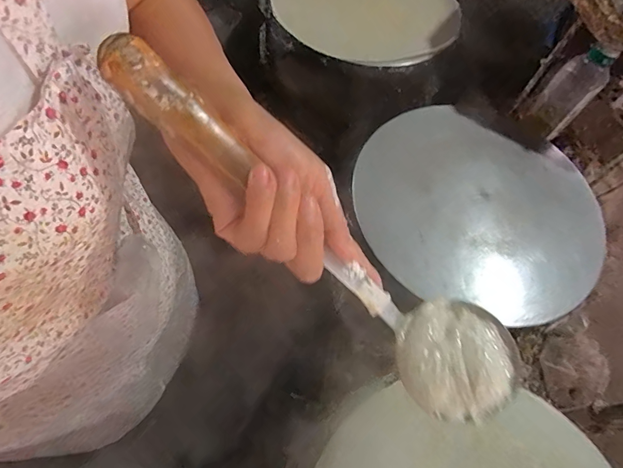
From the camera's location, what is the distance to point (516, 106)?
0.81m

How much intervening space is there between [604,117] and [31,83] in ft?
3.31

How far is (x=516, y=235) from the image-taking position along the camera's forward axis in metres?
0.56

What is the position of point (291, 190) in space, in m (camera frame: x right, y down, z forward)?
(-0.012, -0.026, 0.233)

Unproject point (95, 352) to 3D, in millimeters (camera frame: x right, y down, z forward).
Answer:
(-218, 119, 393)

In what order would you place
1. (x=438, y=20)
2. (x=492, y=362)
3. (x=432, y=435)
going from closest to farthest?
(x=492, y=362) < (x=432, y=435) < (x=438, y=20)

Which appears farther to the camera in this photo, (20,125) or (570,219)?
(570,219)

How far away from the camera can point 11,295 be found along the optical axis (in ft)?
0.67

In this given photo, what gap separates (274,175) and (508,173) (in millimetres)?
509

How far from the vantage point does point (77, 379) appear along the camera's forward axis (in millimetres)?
414

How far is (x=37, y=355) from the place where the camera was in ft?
0.84

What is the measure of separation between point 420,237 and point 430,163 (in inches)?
5.18

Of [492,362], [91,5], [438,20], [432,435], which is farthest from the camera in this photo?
[438,20]

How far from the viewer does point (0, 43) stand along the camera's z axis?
0.17 metres

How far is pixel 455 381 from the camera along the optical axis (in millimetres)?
295

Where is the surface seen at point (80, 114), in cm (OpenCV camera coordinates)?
(-12.6, -6.5, 21.4)

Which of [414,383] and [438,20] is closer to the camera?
[414,383]

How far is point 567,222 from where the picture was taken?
57.1 centimetres

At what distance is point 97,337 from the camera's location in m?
0.38

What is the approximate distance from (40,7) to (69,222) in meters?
0.10

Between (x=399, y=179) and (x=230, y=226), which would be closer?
(x=230, y=226)

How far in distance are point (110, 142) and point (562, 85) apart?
2.647 ft

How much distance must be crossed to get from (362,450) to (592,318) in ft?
4.70
